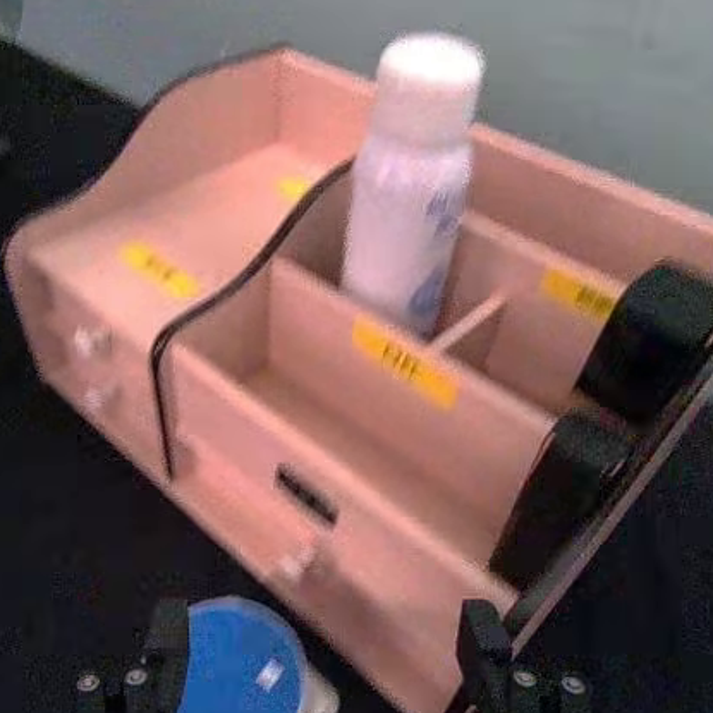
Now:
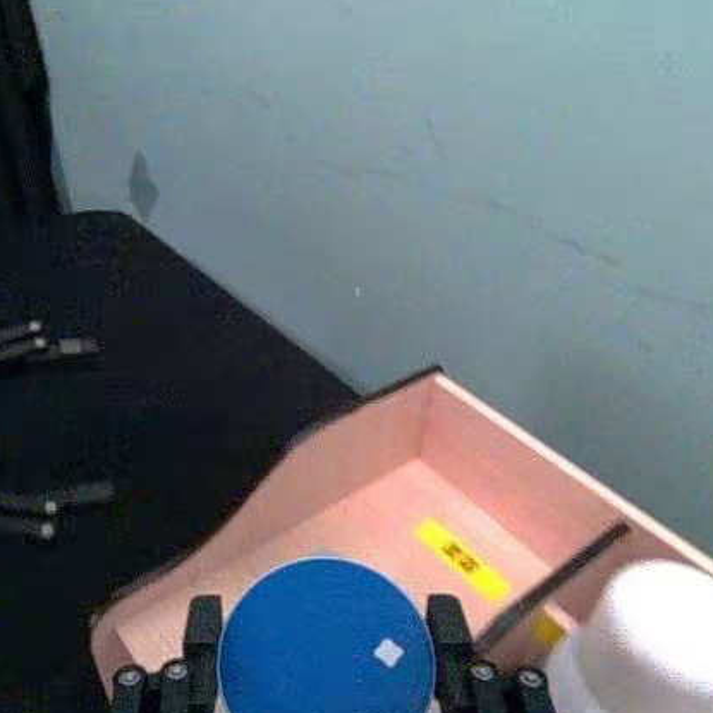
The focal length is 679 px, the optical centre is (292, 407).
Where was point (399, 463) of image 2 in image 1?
[260, 144]
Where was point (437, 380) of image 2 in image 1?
[285, 58]
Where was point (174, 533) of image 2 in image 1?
hidden
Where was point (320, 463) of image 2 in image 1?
[190, 121]
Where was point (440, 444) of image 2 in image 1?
[295, 126]
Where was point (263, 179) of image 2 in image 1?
out of view
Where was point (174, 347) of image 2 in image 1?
[56, 137]
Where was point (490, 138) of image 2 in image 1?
out of view
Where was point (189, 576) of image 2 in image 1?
[87, 215]
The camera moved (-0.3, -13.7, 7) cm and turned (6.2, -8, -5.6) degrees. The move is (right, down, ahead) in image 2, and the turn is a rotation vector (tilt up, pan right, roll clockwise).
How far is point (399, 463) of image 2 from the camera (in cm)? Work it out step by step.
Match in image 1: (260, 144)
Lens distortion: small
With the camera's turn undone = (260, 144) rotated by (-6.2, 8, 5.6) degrees = (376, 227)
Disparity in y = 227 − 463 = -236 px
Pixels from centre = 227 − 407 = -180 px
Depth = (focal length × move down − pixels from centre × move ahead) ÷ disparity = (679 × (-13.7) − (-180) × 7) ÷ (-236) = (-9302.3 − (-1260)) ÷ (-236) = -8042.3 ÷ (-236) = 34.1 cm
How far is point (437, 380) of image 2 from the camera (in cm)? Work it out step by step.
Match in image 1: (285, 58)
Lens distortion: small
With the camera's turn undone = (285, 58) rotated by (-6.2, 8, 5.6) degrees = (408, 148)
Disparity in y = 148 − 380 = -232 px
Pixels from centre = 148 − 407 = -259 px
Depth = (focal length × move down − pixels from centre × move ahead) ÷ disparity = (679 × (-13.7) − (-259) × 7) ÷ (-232) = (-9302.3 − (-1813)) ÷ (-232) = -7489.3 ÷ (-232) = 32.3 cm
